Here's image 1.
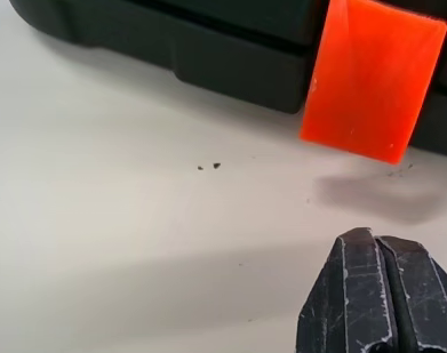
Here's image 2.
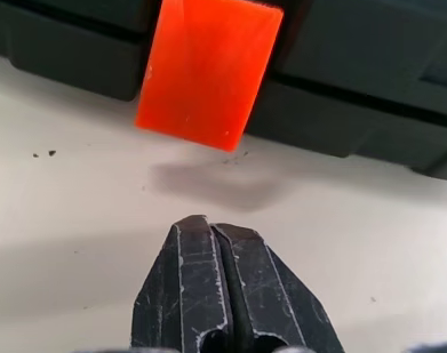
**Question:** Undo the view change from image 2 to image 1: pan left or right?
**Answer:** right

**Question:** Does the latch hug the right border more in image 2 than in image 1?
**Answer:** no

